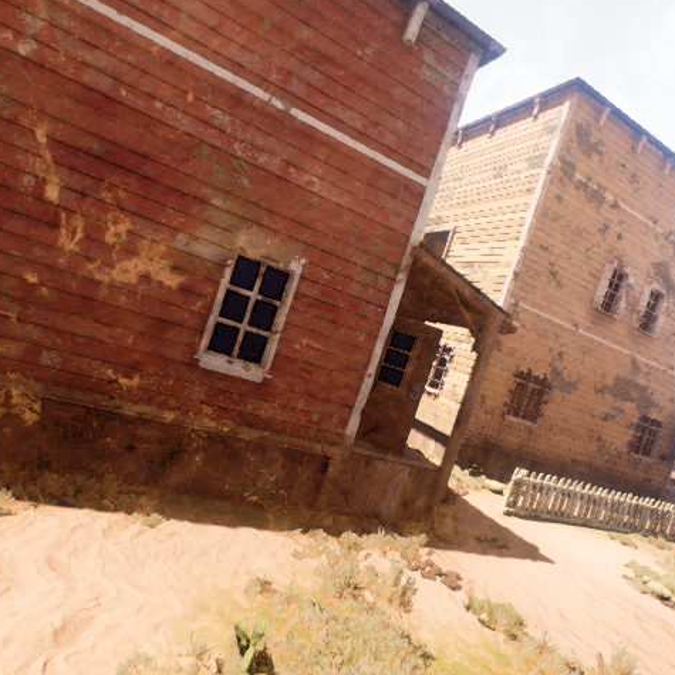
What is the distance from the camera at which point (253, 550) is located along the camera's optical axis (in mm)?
4972

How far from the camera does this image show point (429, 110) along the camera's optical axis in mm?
6436

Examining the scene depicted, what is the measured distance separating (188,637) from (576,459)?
1448 centimetres

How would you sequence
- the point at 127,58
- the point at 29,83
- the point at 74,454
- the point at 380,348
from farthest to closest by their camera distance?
1. the point at 380,348
2. the point at 74,454
3. the point at 127,58
4. the point at 29,83

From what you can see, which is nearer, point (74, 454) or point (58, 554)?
point (58, 554)

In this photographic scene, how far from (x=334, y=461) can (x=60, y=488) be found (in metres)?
3.44

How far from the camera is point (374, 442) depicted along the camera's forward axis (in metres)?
7.68

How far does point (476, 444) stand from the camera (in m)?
12.9

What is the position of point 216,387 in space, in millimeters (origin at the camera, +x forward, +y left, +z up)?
(5722, 1546, -629)

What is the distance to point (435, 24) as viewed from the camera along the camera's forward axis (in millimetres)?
6252

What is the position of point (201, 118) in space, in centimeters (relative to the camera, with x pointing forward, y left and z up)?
(521, 160, 254)

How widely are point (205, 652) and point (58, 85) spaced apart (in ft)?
17.8

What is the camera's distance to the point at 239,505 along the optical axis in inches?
236

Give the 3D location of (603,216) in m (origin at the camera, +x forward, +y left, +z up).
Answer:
(13.84, -7.88, 3.61)

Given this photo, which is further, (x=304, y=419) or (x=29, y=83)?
(x=304, y=419)

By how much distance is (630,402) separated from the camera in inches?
614

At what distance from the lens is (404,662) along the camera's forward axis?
3720 millimetres

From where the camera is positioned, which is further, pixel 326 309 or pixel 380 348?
pixel 380 348

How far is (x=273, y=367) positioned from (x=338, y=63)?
400 centimetres

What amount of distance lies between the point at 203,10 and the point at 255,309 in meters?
8.39

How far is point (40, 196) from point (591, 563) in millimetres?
10449

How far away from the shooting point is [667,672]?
5.42m

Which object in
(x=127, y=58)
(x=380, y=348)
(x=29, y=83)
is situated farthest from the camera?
(x=380, y=348)
